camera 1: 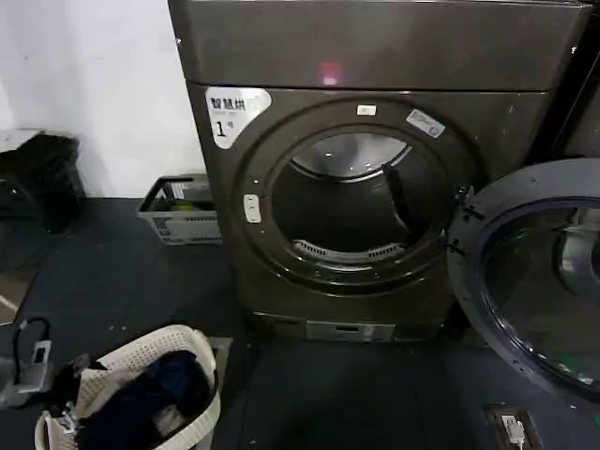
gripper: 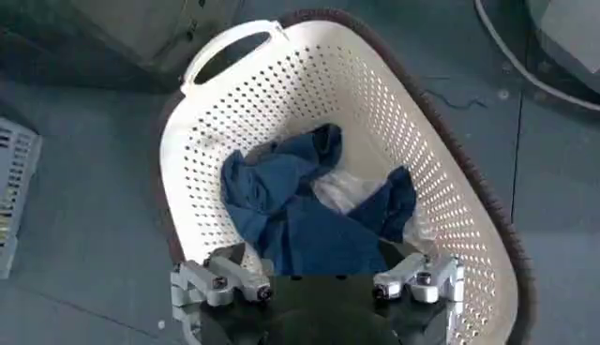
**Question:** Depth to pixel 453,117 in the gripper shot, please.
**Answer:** Around 44.4 centimetres.

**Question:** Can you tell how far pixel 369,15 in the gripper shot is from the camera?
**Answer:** Around 50.1 centimetres.

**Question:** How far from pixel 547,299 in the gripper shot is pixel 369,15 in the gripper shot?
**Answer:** Around 47.3 centimetres.

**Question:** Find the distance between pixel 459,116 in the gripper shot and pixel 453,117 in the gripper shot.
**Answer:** Around 0.6 centimetres.

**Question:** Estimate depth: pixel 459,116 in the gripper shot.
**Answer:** Around 44.3 centimetres.

